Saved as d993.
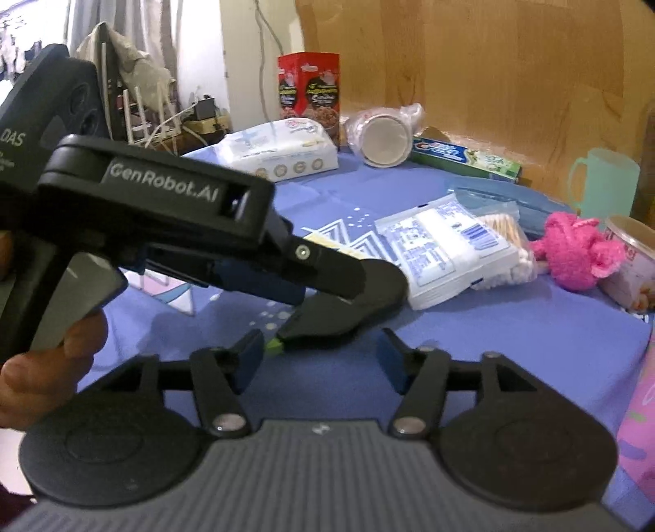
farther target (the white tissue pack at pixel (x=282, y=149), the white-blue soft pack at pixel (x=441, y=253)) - The white tissue pack
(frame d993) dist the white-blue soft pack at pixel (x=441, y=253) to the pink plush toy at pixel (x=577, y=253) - 10.6 cm
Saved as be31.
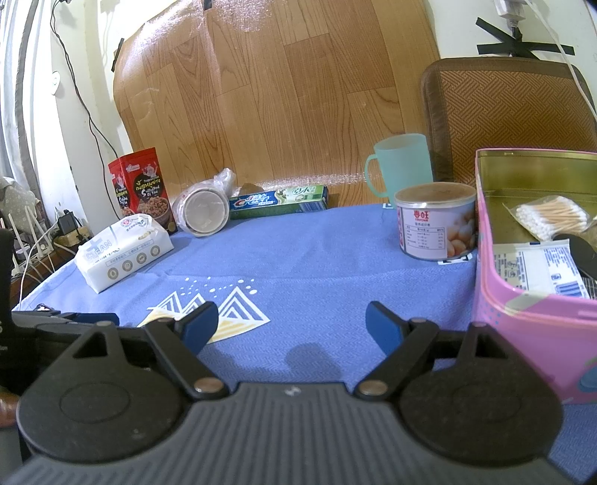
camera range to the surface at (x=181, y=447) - 3.8 cm
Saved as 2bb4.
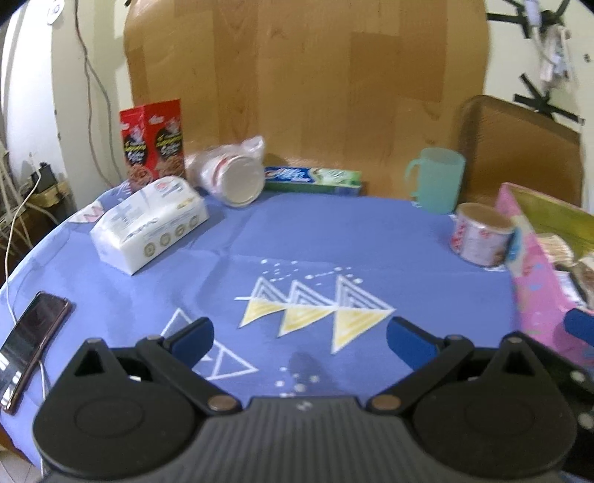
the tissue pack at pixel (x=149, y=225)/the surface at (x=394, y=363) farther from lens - The tissue pack at pixel (x=149, y=225)
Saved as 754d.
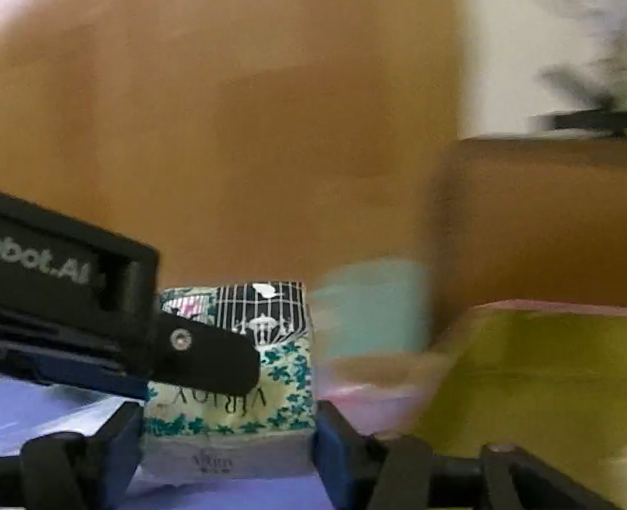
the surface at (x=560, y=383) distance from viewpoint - 39.8 cm
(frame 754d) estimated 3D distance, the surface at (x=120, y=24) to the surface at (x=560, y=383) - 62.5 cm
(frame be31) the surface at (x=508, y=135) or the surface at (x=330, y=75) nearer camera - The surface at (x=508, y=135)
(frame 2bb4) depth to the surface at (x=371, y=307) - 24.5 cm
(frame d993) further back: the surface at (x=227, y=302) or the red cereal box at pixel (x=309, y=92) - The red cereal box at pixel (x=309, y=92)
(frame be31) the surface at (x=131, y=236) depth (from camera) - 36.7 cm
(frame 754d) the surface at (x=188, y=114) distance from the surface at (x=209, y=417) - 51.6 cm
